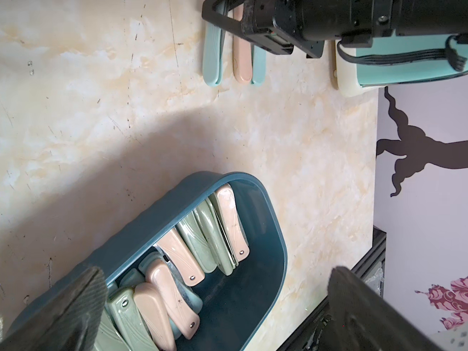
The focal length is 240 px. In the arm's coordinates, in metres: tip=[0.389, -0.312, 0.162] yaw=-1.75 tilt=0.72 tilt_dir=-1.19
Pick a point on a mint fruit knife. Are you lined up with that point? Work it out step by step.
Mint fruit knife: at (213, 53)
Where the gripper would land, going straight down: (116, 196)
Error right in the image ~ 0.095 m
Error up in the image ~ 0.125 m
Image right, in the arm's axes = (cos(yaw), sin(yaw)) = (cos(-1.75), sin(-1.75)) = (-0.178, -0.984)
Image up, in the arm's axes = (-sin(yaw), cos(yaw)) = (0.984, -0.178)
Move = error right * image right + error up * image up = 0.095 * (-0.178, -0.984) + 0.125 * (0.984, -0.178) = (0.106, -0.116) m
Target = tip + move = (0.389, -0.312) + (0.106, -0.116) = (0.495, -0.428) m
Distance to move = sqrt(0.106**2 + (-0.116)**2) = 0.157 m
Lined up (within 0.02 m)? 0.157 >= 0.02, so no
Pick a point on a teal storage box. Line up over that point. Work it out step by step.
Teal storage box: at (242, 304)
Where the gripper would land, going straight down: (116, 196)
Error right in the image ~ 0.123 m
Error up in the image ~ -0.132 m
Image right, in the arm's axes = (cos(yaw), sin(yaw)) = (cos(-1.75), sin(-1.75)) = (-0.178, -0.984)
Image up, in the arm's axes = (-sin(yaw), cos(yaw)) = (0.984, -0.178)
Move = error right * image right + error up * image up = 0.123 * (-0.178, -0.984) + (-0.132) * (0.984, -0.178) = (-0.152, -0.098) m
Target = tip + move = (0.389, -0.312) + (-0.152, -0.098) = (0.237, -0.410) m
Distance to move = sqrt((-0.152)**2 + (-0.098)**2) = 0.181 m
Lined up to begin with (within 0.02 m)? 0.181 >= 0.02, so no
